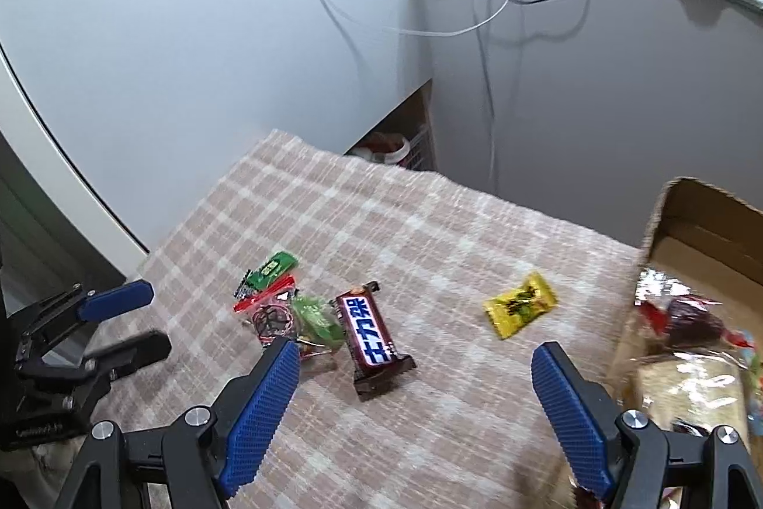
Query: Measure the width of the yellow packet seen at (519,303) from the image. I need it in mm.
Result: about 26 mm
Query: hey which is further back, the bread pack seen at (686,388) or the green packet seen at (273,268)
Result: the green packet
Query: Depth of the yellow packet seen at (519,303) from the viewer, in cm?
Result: about 23.0 cm
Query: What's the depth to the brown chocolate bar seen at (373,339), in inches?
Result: about 8.7 in
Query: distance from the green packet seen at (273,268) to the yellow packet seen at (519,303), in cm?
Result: about 19.2 cm
